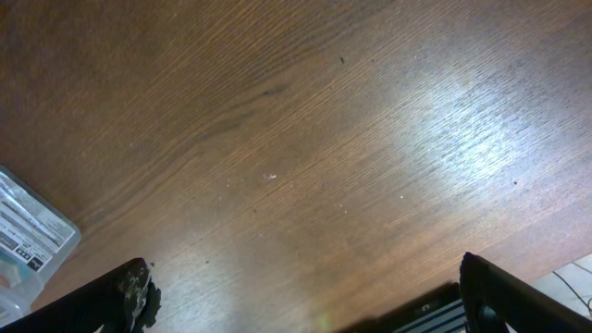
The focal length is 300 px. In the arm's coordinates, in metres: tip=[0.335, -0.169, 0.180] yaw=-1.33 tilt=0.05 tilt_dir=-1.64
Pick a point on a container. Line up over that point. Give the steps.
Container: at (40, 235)
Spot straight below the gripper: (285, 113)
Offset right in the picture ≈ -0.221 m
Offset up in the picture ≈ -0.098 m
Picture right, in the arm's axes = (cos(yaw), sin(yaw)) = (cos(-1.33), sin(-1.33)) = (0.238, -0.971)
Picture up, in the arm's axes = (-sin(yaw), cos(yaw)) = (0.971, 0.238)
Move = offset right * picture right + offset up * picture up = -0.221 * (0.238, -0.971) + (-0.098) * (0.971, 0.238) = (-0.148, 0.191) m
New position = tip + move = (0.335, -0.169) + (-0.148, 0.191) = (0.187, 0.022) m
Distance to move = sqrt((-0.148)^2 + 0.191^2) = 0.242 m
Lined up already (within 0.02 m)? 0.242 >= 0.02, so no
